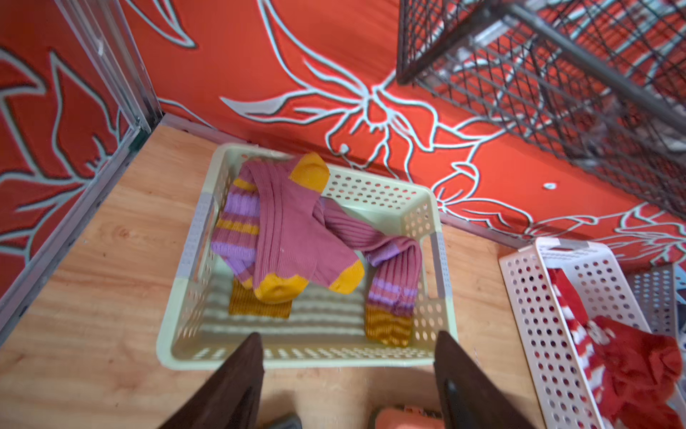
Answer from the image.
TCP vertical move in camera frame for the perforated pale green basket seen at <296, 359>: down
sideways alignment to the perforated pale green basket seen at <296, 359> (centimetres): left by 4.6
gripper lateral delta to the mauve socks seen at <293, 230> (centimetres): left by 6.1
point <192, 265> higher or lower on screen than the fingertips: higher
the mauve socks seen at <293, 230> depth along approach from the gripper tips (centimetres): 16.9
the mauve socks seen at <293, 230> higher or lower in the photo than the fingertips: higher
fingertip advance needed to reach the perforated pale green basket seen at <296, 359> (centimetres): 7.4
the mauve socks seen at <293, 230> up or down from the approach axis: down
